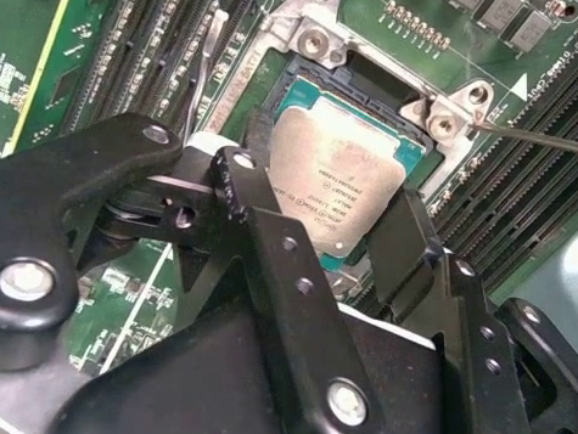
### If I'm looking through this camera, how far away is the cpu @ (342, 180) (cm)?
~14.4 cm

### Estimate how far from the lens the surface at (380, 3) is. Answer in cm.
~13.3 cm

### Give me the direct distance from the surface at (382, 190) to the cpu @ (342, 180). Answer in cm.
~1.3 cm

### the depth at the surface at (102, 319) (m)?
~0.200 m

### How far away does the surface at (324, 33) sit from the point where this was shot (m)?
~0.132 m

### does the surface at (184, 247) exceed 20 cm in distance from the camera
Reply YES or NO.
NO

